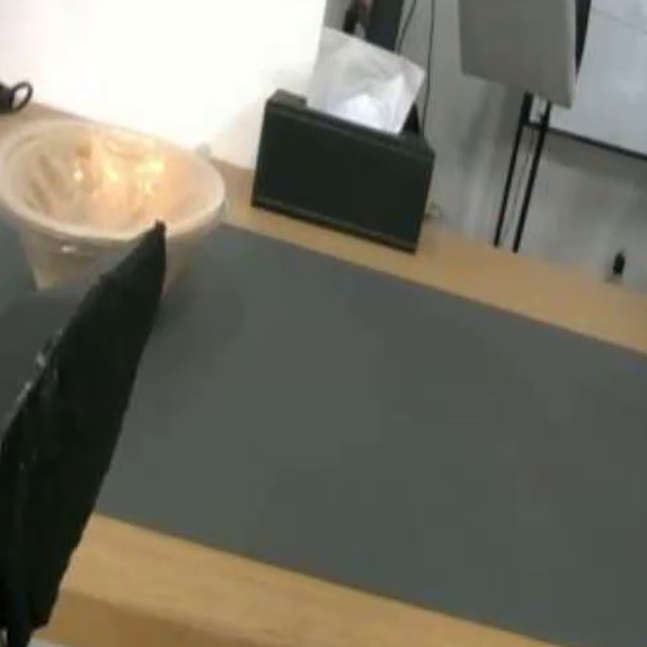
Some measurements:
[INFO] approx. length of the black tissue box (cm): 19.2
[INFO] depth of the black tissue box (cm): 70.8
